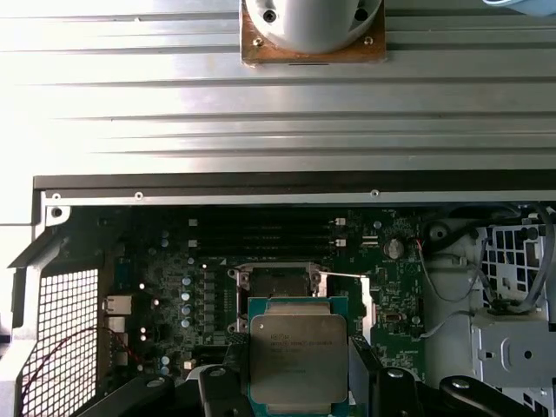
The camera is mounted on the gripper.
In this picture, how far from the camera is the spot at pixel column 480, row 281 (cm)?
Somewhere near 34.4 cm.
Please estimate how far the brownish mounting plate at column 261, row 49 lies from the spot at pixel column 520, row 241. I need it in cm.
roughly 31.3 cm
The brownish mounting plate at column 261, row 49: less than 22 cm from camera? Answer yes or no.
No.
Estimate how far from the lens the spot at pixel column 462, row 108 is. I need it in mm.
Approximately 374 mm.
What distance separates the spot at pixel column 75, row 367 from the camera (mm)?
It's about 276 mm away.
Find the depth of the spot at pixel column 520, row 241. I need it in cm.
The camera is 28.6 cm from the spot at pixel column 520, row 241.
